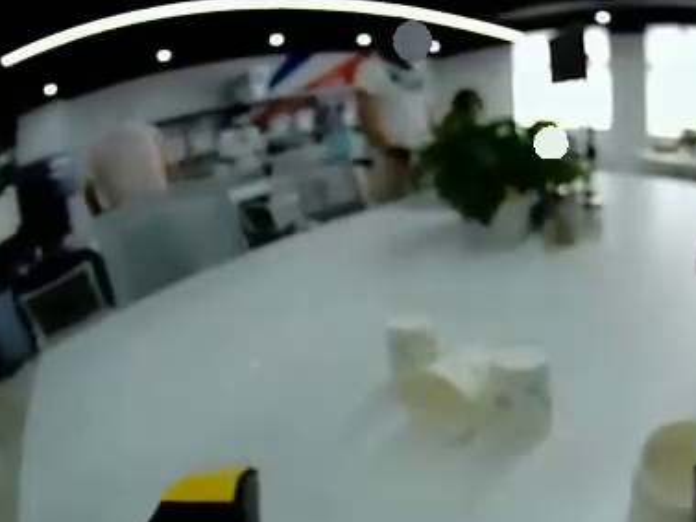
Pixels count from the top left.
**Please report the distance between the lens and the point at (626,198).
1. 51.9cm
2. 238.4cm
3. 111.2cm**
3

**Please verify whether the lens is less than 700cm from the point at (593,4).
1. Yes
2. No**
1

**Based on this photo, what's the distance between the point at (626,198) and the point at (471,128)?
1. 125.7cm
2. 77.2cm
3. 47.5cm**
2

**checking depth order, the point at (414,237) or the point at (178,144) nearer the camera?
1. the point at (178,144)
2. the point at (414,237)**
2

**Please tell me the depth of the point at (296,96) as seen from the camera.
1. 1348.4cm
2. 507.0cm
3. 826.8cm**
2

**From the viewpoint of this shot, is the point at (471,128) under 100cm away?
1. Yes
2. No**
1

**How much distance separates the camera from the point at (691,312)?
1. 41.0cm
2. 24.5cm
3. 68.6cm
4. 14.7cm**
1

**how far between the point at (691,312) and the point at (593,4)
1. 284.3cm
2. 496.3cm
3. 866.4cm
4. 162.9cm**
2

